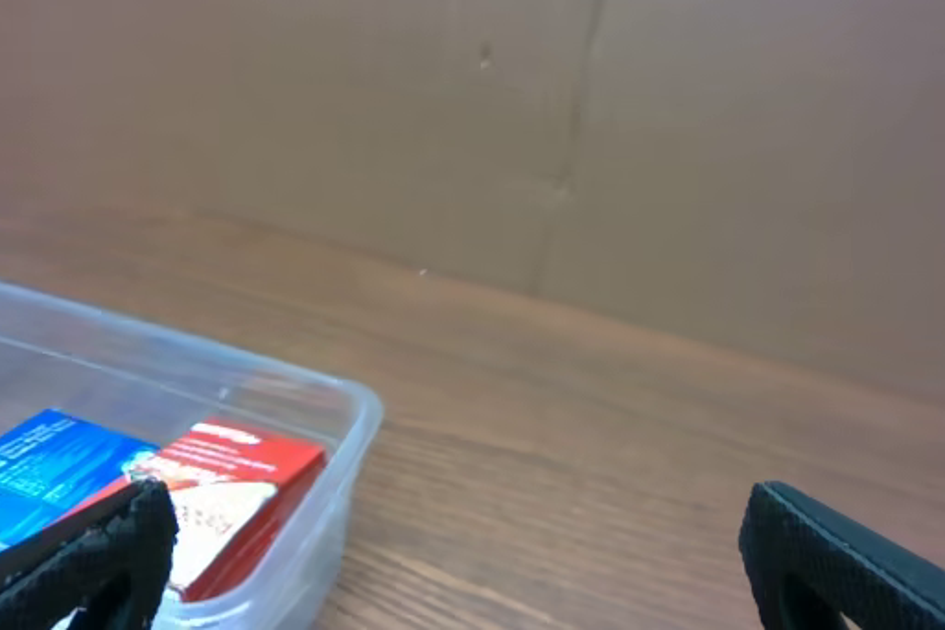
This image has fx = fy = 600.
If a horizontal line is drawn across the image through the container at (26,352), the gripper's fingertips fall below it.
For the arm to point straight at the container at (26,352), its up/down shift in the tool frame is 0.094m down.
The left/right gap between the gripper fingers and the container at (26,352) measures 0.236m to the left.
